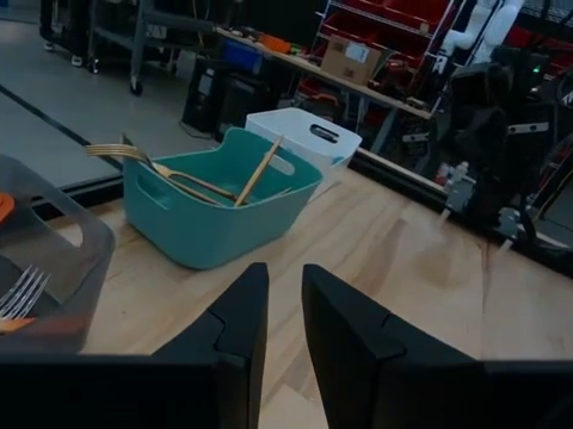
What is the true 3D distance from pixel x=270, y=341 to pixel x=104, y=91, in cm?
=> It's about 354.4 centimetres.
What is the true 3D distance from pixel x=124, y=57 to pixel x=398, y=263, in cm?
=> It's about 410.7 centimetres.
What is the true 3D distance from pixel x=408, y=176 to pixel x=509, y=79, in cm?
=> It's about 29.8 centimetres.
How far does pixel x=509, y=79 lie from the point of view of this shot, in cm?
=> I'd estimate 51.4 centimetres.
Which is further off, pixel x=398, y=263 or pixel x=124, y=57?
=> Pixel x=124, y=57 is farther.
